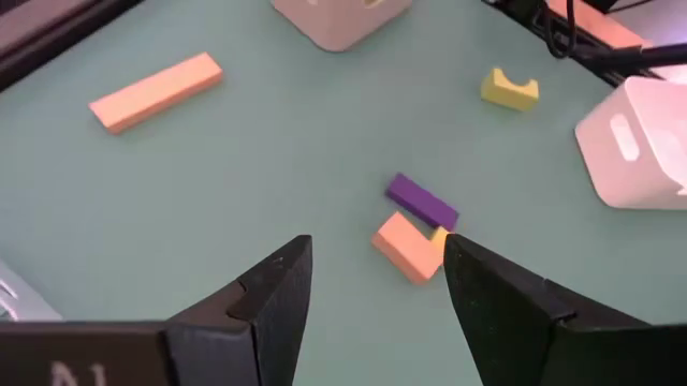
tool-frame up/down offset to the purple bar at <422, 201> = down by 0.068 m
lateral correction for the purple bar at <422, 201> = right by 0.065 m
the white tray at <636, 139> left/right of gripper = right
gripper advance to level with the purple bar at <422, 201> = 0.230 m
